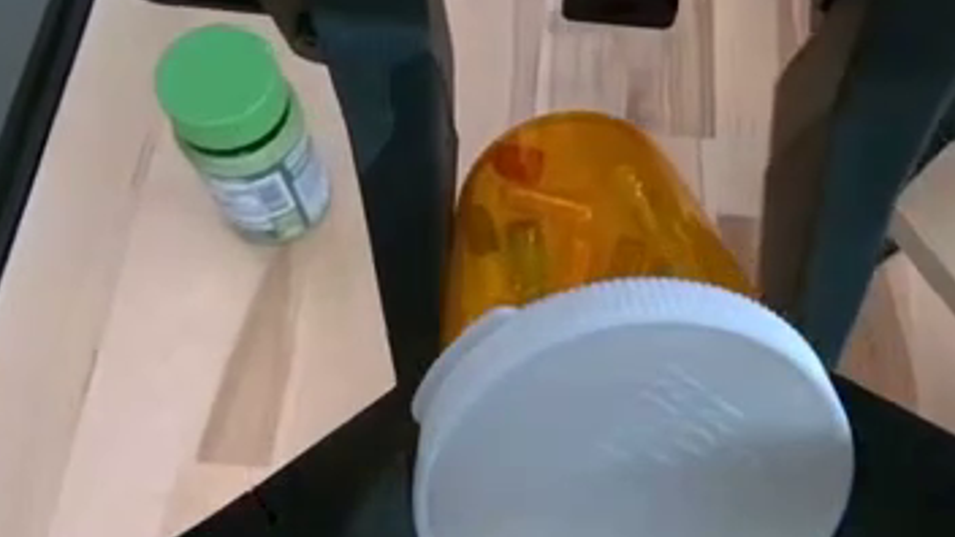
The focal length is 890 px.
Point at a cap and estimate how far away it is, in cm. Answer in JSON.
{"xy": [221, 85], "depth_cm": 31.9}
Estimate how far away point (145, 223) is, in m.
0.399
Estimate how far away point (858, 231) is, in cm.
13.1
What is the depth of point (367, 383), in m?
0.375
